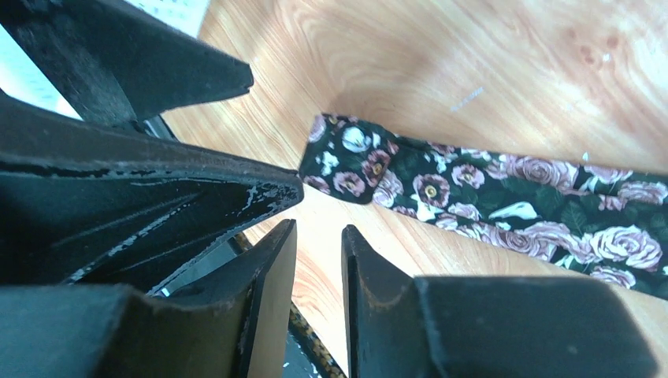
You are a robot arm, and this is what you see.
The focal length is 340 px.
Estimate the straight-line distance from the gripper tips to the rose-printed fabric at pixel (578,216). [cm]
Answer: The rose-printed fabric at pixel (578,216) is 14.0 centimeters away.
